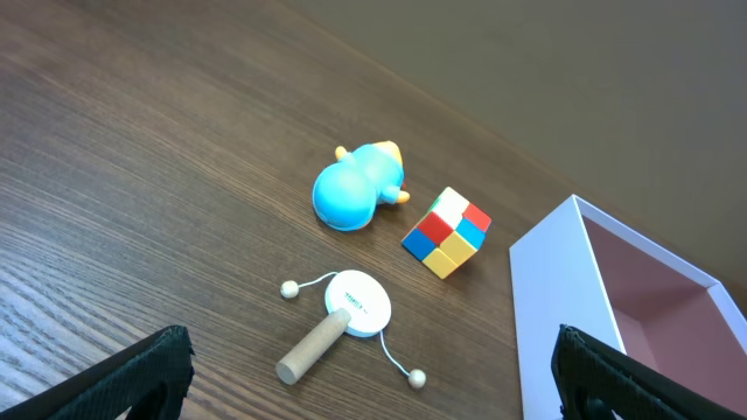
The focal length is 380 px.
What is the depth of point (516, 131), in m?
0.609
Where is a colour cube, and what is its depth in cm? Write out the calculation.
Pixel: (445, 239)
Edges: (424, 264), (473, 205)
Apparent size = √((473 - 424)² + (264 - 205)²) = 77 px
Physical size ≈ 6.8 cm
Distance from the camera = focal length · physical size / apparent size = 380 · 6.8 / 77 = 33.6 cm
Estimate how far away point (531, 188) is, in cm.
54.1
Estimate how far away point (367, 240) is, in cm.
32.4
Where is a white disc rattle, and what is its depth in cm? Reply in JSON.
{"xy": [356, 298], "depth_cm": 26.9}
